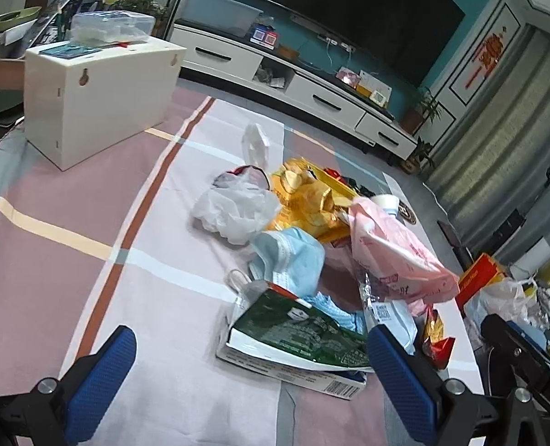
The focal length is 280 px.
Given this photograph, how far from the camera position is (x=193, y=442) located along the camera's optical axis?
0.445ft

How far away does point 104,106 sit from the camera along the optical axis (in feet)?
0.768

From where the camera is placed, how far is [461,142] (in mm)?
2295

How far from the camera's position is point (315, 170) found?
36.5 centimetres

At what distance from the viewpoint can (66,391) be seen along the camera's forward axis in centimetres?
5.2

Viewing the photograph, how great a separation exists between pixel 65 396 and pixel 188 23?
6.404ft

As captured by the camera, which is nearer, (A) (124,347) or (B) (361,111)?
(A) (124,347)

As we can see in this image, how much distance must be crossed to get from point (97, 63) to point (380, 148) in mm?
2326

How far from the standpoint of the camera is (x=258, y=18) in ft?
4.835

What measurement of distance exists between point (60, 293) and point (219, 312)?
12.9 centimetres

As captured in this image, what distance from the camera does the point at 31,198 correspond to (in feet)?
0.624

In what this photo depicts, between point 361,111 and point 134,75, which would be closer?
point 134,75

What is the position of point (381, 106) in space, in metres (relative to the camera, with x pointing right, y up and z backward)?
(0.873, 0.957, -2.040)

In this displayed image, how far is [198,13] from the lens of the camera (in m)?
1.389

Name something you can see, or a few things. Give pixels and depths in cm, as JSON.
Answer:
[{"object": "blue mask", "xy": [294, 261], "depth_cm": 23.8}, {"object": "yellow wrapper", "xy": [308, 198], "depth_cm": 30.0}, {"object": "pink bag", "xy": [394, 248], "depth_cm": 22.6}, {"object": "green pack", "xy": [298, 334], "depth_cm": 18.9}, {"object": "white plastic bag", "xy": [235, 207], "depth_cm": 24.5}, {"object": "plaid cloth", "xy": [34, 275], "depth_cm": 15.2}]

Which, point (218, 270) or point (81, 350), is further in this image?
point (218, 270)

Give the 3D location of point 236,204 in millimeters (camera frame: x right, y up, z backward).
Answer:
(-34, 17, -245)

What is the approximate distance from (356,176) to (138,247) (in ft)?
1.487
